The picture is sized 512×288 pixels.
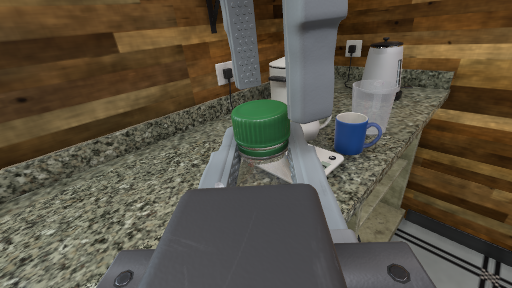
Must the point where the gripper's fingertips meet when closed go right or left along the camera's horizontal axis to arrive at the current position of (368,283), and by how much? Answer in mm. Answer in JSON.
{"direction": "right", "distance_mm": 20}

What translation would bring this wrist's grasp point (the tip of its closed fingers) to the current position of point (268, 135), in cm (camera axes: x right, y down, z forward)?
(0.1, 0.2, -4.3)

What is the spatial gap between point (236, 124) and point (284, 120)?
28 mm

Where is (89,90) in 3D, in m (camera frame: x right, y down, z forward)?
(-0.471, -0.151, 0.628)

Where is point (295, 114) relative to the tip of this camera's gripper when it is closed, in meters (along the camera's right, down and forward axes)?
(0.010, -0.005, -0.077)

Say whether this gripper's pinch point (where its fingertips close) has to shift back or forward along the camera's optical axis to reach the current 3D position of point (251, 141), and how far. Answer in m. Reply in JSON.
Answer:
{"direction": "back", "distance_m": 0.040}

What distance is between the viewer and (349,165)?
1.834ft

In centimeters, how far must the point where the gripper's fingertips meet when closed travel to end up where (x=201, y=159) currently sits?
51.7

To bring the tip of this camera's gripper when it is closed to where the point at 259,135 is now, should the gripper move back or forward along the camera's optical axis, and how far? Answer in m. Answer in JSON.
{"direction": "back", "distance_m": 0.043}

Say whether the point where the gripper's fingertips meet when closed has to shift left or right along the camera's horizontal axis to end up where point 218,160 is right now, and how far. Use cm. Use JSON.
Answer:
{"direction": "left", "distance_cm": 2.7}

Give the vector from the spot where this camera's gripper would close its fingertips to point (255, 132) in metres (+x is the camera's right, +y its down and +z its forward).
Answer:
(-0.006, 0.001, -0.044)

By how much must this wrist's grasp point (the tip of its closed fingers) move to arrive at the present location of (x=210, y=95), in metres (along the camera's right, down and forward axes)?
(-0.191, -0.190, 0.737)

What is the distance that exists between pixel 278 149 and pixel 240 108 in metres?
0.035

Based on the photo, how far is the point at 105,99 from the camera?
66.0 centimetres

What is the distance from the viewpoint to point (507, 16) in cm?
80.3

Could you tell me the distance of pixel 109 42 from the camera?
2.063 ft

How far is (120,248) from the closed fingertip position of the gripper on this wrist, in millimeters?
396

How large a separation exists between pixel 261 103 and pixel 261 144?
31 mm

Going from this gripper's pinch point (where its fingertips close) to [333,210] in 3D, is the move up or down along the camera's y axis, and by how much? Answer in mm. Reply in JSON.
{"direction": "down", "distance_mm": 32}

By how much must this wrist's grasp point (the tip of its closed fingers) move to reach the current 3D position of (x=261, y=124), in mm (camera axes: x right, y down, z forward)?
(-3, -3, -46)
